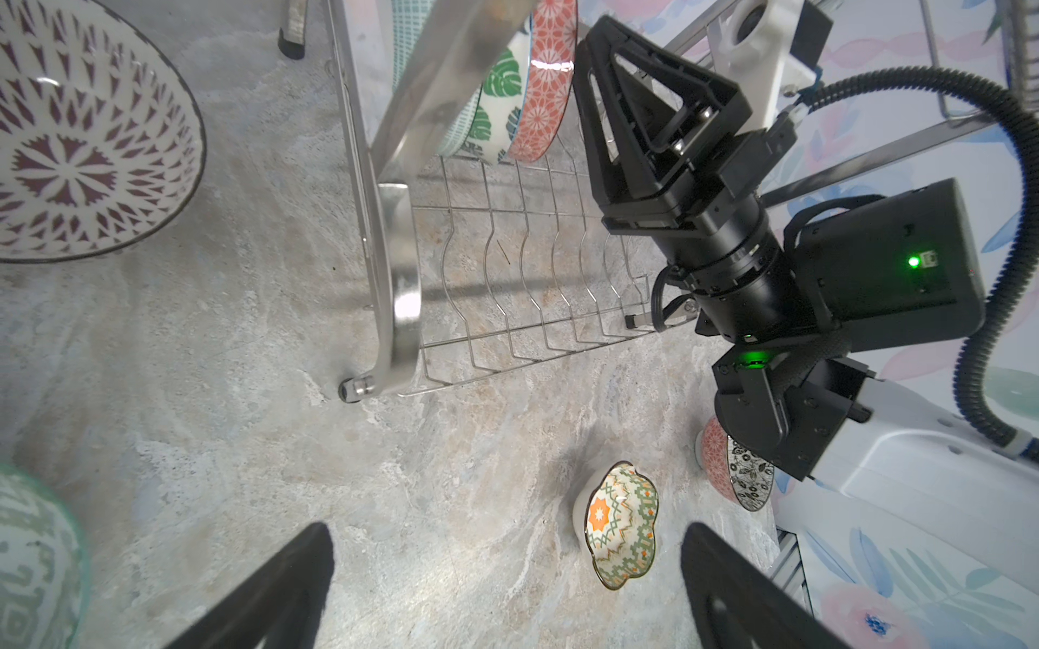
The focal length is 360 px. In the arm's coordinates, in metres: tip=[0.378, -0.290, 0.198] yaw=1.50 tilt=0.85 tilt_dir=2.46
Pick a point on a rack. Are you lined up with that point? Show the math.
Rack: pixel (506, 312)
Where the gripper would land if lowered vertically: (356, 463)
Offset right in the picture: about 0.119 m
Offset up in the picture: about 0.113 m
Picture right, in the arm's axes = (cos(yaw), sin(yaw)) = (cos(1.50), sin(1.50)) = (0.071, 0.997)
Picture up, in the arm's axes = (-sin(yaw), cos(yaw)) = (-0.997, 0.071)
Move = offset right * picture right + offset up * picture up = 0.119 * (0.071, 0.997) + 0.113 * (-0.997, 0.071) = (-0.104, 0.127) m
New position = tip + move = (0.378, -0.290) + (-0.104, 0.127) = (0.274, -0.163) m
Length of the move = sqrt((-0.104)^2 + 0.127^2) = 0.164 m
Lined up (within 0.02 m)? 0.164 >= 0.02, so no
